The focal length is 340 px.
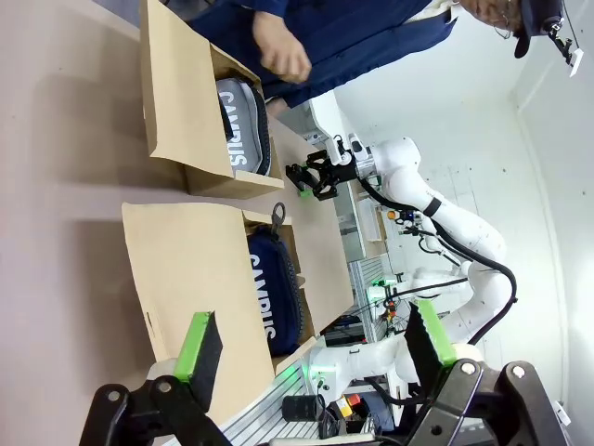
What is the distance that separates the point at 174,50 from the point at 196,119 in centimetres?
9.7

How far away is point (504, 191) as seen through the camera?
3092 millimetres

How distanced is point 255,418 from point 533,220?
11.431 ft

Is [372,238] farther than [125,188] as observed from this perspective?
Yes

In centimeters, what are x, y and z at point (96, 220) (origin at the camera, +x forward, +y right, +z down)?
(33.3, -22.6, -0.8)

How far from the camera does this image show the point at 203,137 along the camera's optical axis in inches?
16.01

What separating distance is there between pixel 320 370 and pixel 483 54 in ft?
9.666

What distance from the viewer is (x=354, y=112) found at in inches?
126.22

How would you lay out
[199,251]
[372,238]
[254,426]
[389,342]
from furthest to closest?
[372,238] > [389,342] > [254,426] > [199,251]

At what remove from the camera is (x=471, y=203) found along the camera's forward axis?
322.2cm

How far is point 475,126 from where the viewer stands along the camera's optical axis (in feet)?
10.476

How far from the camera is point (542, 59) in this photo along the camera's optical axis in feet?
7.704

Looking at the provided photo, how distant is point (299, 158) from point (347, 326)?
1875 millimetres

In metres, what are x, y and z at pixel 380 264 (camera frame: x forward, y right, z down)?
(2.823, 0.724, 0.313)

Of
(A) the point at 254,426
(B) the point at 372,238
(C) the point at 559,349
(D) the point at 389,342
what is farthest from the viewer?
(C) the point at 559,349

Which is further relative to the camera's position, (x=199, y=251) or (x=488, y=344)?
(x=488, y=344)

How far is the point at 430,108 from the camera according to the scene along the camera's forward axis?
3223 mm

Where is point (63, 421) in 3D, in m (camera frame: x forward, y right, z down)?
(0.228, -0.224, 0.186)

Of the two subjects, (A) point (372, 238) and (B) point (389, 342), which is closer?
(B) point (389, 342)

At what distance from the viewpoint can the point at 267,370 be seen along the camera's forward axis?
0.431 metres

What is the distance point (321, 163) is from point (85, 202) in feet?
2.325

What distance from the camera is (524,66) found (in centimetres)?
263.8

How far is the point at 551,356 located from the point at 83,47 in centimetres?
431.3
